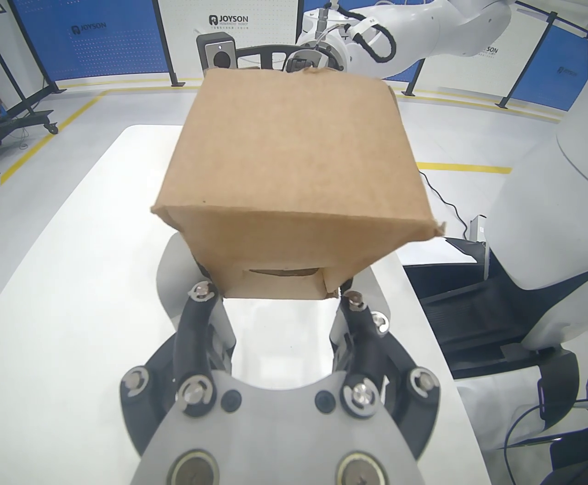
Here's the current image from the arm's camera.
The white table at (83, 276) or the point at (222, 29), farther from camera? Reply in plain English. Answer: The point at (222, 29) is more distant.
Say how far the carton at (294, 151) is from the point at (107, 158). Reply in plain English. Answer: It comes to 60.2 centimeters.
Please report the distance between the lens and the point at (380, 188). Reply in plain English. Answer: Maybe 6.2 centimeters.
